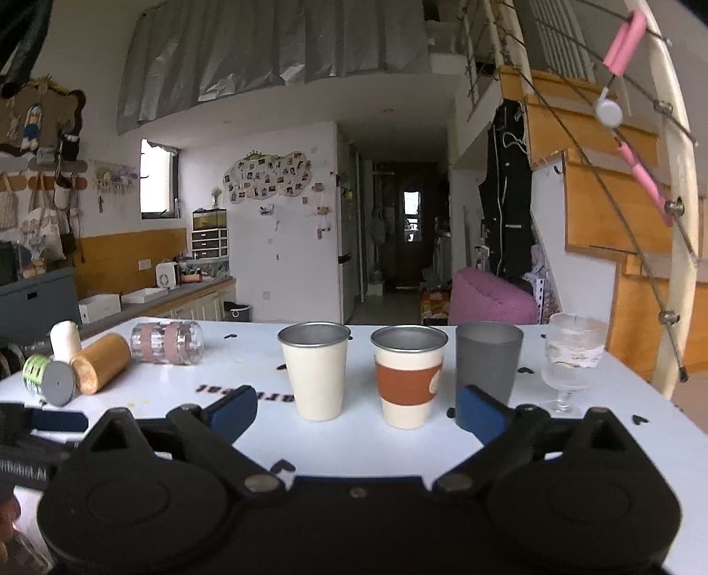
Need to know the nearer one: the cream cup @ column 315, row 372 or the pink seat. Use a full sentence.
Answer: In the comparison between the cream cup @ column 315, row 372 and the pink seat, the closer to the camera is the cream cup.
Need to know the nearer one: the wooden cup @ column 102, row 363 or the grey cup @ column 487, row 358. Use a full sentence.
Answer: In the comparison between the wooden cup @ column 102, row 363 and the grey cup @ column 487, row 358, the closer to the camera is the grey cup.
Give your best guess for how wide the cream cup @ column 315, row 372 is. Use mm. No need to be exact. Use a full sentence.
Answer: To fit around the cream cup @ column 315, row 372, the fingers should spread 63 mm.
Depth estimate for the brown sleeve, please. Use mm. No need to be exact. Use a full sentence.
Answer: Along the camera's viewing axis, the brown sleeve is 310 mm out.
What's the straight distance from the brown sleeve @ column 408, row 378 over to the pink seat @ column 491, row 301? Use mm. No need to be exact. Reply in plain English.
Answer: Straight-line distance, the brown sleeve to the pink seat: 696 mm.
